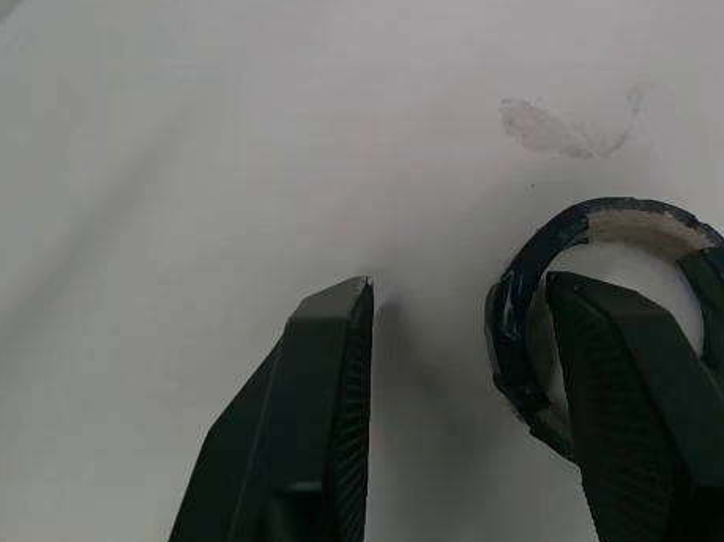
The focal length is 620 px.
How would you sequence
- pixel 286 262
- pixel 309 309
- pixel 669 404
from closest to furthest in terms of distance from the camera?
pixel 669 404 → pixel 309 309 → pixel 286 262

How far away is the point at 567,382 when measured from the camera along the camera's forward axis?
87 millimetres

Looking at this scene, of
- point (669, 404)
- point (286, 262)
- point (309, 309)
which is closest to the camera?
point (669, 404)

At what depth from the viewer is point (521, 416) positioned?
96mm

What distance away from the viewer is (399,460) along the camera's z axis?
0.330 feet

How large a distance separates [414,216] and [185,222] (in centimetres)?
4.3

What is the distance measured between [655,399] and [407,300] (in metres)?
0.053

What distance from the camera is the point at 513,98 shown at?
0.116 metres

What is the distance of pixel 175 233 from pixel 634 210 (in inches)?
3.23

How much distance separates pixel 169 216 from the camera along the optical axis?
12.0 centimetres

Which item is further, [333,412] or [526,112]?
[526,112]

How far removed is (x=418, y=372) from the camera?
10.5 centimetres

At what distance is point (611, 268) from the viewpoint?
0.105 meters

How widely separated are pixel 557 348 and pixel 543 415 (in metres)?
0.014

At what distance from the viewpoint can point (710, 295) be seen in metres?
0.096

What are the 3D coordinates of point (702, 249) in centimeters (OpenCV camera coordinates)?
(5.3, -0.3, 9.3)

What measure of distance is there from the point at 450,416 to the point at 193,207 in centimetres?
6.1

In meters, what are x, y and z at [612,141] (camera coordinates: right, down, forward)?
(0.047, -0.024, 0.111)

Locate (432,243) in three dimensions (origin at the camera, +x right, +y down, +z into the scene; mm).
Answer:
(13, -5, 111)

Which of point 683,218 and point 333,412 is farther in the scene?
point 683,218

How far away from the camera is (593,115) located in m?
0.113

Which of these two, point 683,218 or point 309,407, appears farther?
point 683,218

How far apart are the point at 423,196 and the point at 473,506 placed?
2.10 inches
